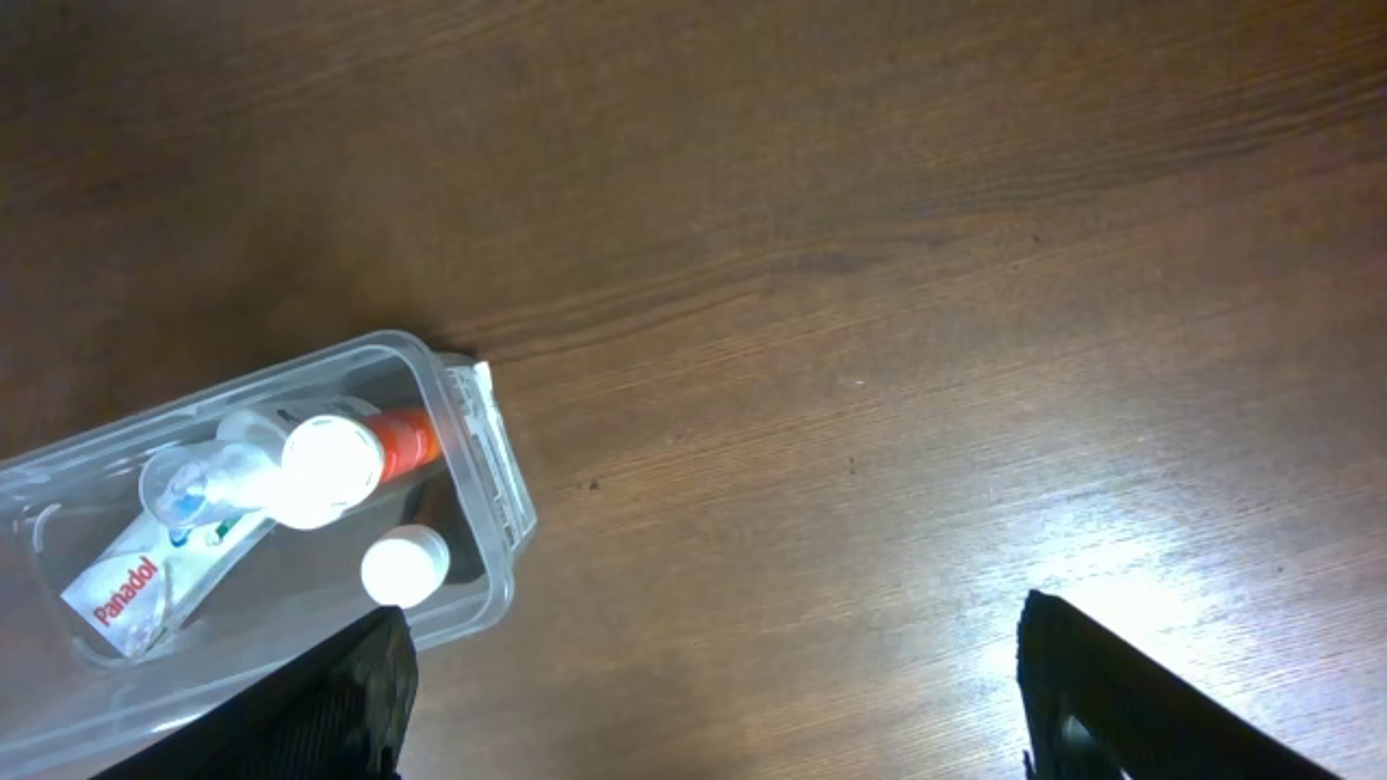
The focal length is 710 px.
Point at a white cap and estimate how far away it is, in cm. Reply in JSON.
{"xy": [406, 555], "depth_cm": 28.3}
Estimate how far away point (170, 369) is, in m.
0.396
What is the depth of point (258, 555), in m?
0.401
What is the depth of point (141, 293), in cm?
39.4
